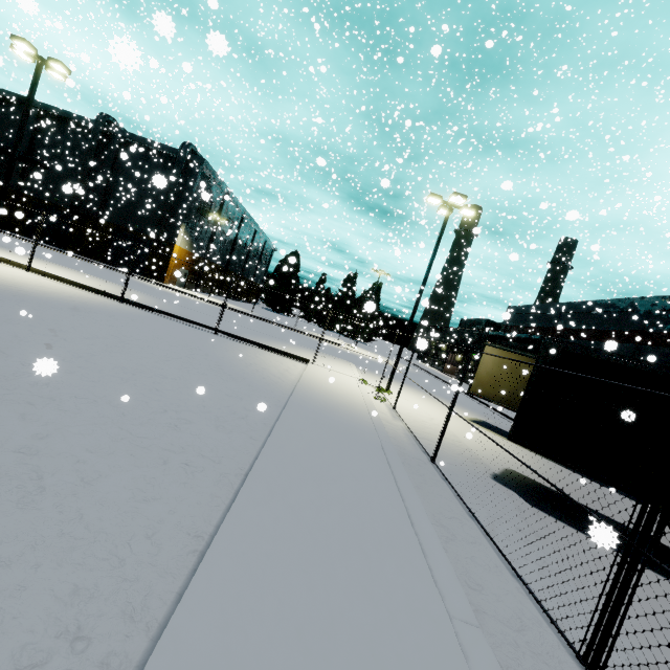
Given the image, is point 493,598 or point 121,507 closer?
point 121,507

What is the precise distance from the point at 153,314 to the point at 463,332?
46.6 metres

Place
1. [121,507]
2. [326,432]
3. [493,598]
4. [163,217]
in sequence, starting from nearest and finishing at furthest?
1. [121,507]
2. [493,598]
3. [326,432]
4. [163,217]

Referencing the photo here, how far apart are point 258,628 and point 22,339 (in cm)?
835

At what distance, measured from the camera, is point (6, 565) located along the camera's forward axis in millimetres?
2619

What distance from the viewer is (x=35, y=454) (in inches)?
156

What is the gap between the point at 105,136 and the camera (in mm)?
40344

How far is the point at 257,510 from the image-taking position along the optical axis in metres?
4.06

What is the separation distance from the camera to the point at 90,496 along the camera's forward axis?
3.60 metres

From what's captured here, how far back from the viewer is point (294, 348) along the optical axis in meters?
21.0

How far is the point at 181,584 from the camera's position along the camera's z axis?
9.68 feet

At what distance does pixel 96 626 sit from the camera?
2408mm

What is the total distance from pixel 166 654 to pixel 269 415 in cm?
574

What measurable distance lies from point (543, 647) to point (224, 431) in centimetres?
531

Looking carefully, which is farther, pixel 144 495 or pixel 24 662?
pixel 144 495

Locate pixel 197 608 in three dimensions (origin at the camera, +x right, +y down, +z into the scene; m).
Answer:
(-1.08, 2.15, 2.62)

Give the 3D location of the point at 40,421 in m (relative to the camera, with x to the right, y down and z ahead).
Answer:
(-4.10, 1.20, 4.66)

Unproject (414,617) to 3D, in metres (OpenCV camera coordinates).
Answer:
(0.77, 2.75, 3.26)

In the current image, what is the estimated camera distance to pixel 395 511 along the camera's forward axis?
203 inches

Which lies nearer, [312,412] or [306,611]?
[306,611]

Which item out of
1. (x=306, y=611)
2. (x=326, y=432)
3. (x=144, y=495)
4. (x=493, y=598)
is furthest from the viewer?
(x=326, y=432)

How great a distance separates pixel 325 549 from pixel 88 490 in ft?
8.83

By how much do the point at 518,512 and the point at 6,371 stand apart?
10302 mm
